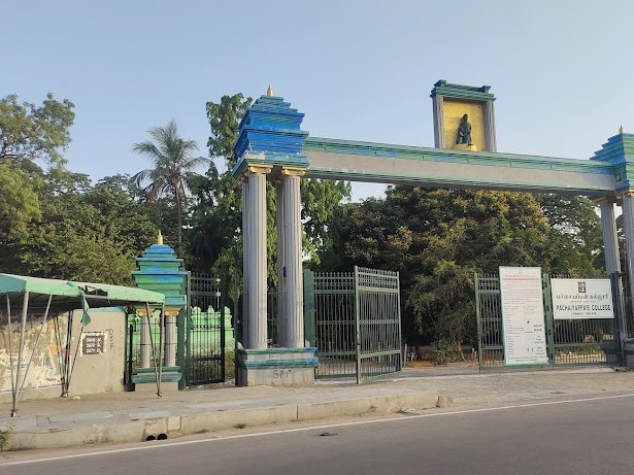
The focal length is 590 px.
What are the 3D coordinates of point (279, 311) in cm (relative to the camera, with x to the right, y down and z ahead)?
(-84, 169, 1358)

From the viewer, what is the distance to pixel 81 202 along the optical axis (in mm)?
33061

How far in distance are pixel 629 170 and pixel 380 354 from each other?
913 centimetres

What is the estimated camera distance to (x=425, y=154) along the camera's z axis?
1518 cm

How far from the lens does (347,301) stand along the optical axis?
14.3 m

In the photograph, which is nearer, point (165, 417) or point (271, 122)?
point (165, 417)

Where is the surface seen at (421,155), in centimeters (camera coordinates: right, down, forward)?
(267, -211, 1513)

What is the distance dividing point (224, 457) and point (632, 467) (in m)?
4.05

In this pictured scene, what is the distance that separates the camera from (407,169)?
49.2 ft

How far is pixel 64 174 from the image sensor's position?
95.9 ft

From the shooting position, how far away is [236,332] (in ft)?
44.7

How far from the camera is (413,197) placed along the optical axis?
2914cm

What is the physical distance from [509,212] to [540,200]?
5.77m

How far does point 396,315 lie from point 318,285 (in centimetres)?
208

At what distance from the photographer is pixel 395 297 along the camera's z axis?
1458 cm

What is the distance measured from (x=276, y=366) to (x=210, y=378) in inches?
69.3

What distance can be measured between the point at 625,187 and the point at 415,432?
12193 mm

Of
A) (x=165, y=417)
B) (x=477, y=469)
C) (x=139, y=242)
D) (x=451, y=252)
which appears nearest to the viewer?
(x=477, y=469)

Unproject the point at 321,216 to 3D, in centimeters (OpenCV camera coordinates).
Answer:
(20, -98, 2819)

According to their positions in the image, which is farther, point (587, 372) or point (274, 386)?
point (587, 372)

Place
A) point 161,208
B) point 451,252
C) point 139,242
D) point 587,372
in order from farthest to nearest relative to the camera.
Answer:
point 161,208 → point 139,242 → point 451,252 → point 587,372

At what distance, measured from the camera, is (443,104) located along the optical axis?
16135 mm

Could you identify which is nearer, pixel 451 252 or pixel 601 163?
pixel 601 163
